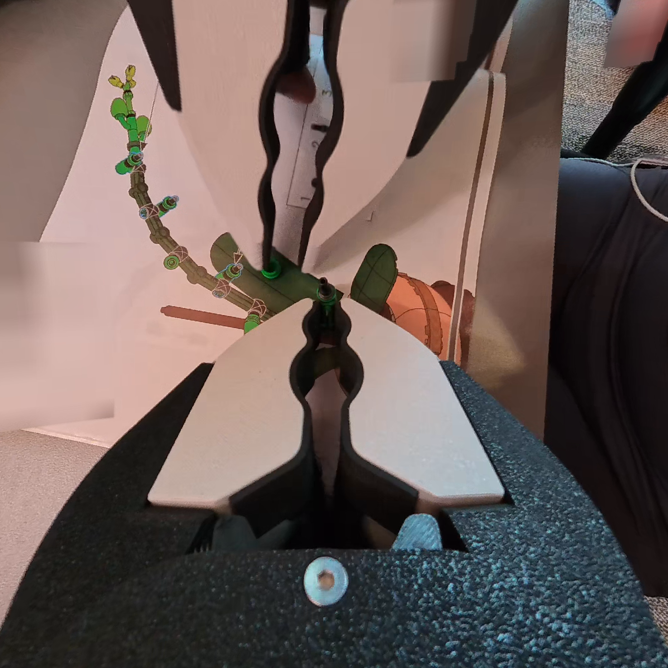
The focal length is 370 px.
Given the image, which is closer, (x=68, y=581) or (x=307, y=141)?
(x=68, y=581)

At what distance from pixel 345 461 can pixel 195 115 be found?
9.5cm

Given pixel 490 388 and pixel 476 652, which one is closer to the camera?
pixel 476 652

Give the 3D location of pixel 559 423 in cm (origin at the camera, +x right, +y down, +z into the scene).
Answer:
(16.5, 6.6, 27.2)

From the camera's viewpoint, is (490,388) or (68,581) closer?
(68,581)

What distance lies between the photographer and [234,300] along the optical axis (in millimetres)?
146

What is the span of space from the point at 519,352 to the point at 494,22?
0.11 metres

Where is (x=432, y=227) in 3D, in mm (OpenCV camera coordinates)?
(42, -46, 157)

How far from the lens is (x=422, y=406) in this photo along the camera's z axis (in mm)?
82

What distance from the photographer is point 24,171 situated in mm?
151

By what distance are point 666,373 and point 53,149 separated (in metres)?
0.34

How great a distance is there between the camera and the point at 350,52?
89 millimetres

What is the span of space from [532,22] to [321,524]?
0.25 meters

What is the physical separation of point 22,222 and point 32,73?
72 mm

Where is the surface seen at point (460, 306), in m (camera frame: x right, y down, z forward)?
(0.052, -0.011, 0.151)

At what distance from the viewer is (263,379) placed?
9.0cm

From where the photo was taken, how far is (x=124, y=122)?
6.19 inches

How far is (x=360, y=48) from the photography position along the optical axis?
89 mm

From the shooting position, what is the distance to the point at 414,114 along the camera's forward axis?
100 mm

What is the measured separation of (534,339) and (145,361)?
0.15 metres

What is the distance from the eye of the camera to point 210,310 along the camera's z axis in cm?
14.5
